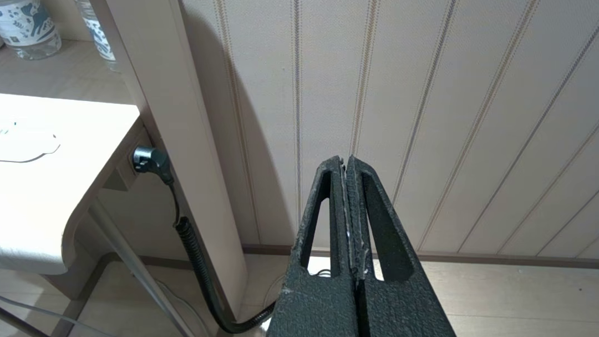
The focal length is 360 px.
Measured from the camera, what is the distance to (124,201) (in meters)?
0.951

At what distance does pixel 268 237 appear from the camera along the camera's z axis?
3.761 feet

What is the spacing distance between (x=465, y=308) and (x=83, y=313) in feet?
3.752

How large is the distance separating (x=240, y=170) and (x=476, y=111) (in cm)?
54.7

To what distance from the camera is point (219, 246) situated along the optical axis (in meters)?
0.787

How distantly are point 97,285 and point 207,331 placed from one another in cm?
40.3

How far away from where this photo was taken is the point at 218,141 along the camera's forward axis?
82.6cm

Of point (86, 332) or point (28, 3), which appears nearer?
point (28, 3)

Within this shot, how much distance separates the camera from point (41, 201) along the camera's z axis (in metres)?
0.373

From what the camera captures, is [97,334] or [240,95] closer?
[240,95]

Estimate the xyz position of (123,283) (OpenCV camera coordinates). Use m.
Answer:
(-0.562, 0.368, 1.123)

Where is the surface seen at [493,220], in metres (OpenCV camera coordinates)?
(0.500, 0.133, 0.891)

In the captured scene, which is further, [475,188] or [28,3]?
[475,188]

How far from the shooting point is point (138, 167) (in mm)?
465

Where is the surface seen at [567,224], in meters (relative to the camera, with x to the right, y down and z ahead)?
(0.671, 0.140, 0.851)

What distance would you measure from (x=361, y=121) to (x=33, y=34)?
1.839 feet

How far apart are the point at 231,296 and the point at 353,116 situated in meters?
0.561

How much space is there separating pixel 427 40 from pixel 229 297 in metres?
0.742

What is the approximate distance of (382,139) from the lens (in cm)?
75.5

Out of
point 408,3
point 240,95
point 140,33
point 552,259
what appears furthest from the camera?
point 552,259

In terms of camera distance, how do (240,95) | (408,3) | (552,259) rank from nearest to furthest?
(408,3)
(240,95)
(552,259)

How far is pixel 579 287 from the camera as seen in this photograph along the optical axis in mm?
1017

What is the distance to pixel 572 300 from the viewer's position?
99.5 centimetres
